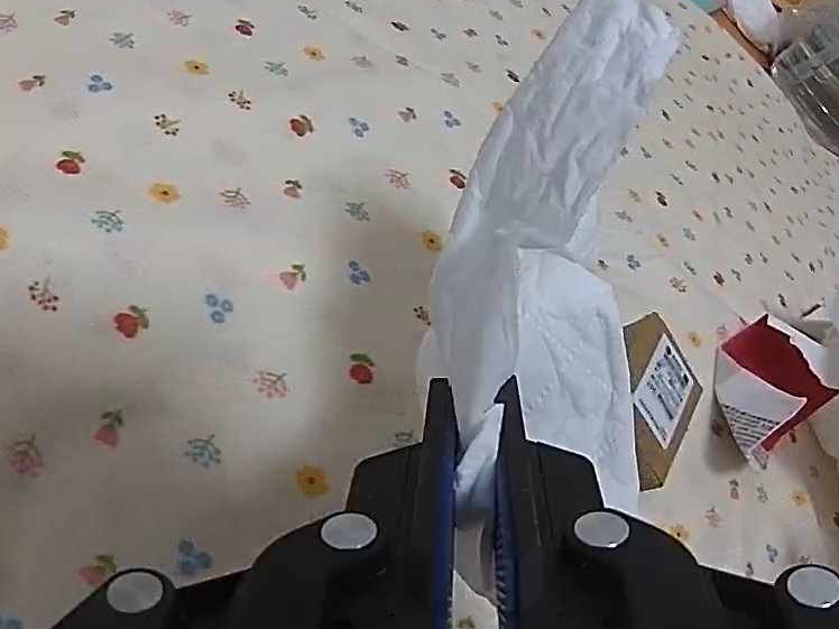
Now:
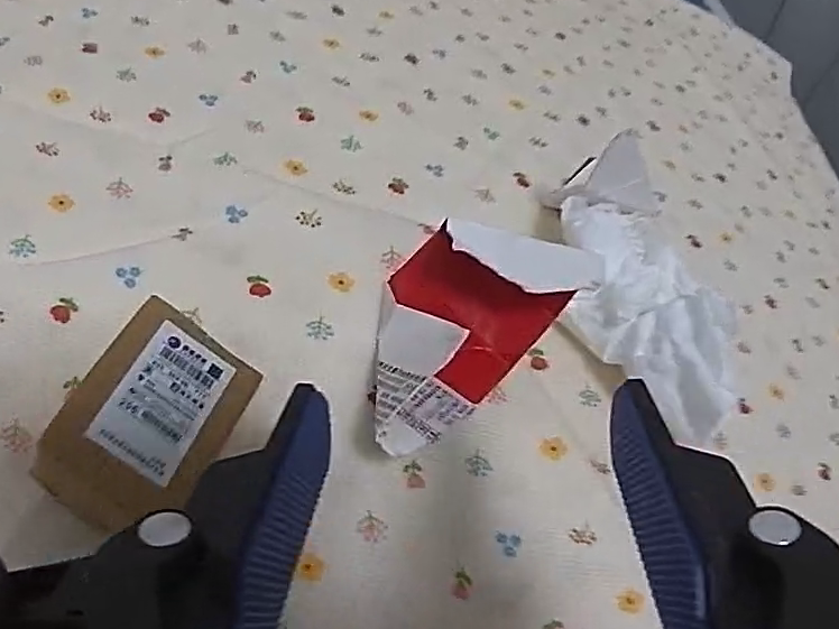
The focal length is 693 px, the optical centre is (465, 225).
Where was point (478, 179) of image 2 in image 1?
[757, 292]
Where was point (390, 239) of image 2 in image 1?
[717, 317]
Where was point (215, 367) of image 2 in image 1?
[685, 375]
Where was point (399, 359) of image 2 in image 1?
[747, 405]
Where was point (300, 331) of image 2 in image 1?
hidden
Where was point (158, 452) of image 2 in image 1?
[662, 424]
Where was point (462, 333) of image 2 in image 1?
[799, 398]
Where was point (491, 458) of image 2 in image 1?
[767, 492]
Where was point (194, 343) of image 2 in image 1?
[676, 354]
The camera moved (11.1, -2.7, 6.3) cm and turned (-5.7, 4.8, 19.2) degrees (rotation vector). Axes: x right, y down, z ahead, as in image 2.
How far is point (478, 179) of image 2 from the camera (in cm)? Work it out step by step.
Match in image 1: (757, 292)
Lens distortion: too large to triangulate
Depth by eye ≈ 26.9 cm
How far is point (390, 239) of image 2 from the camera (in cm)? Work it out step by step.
Match in image 1: (717, 317)
Lens distortion: too large to triangulate
Depth by eye ≈ 22.7 cm
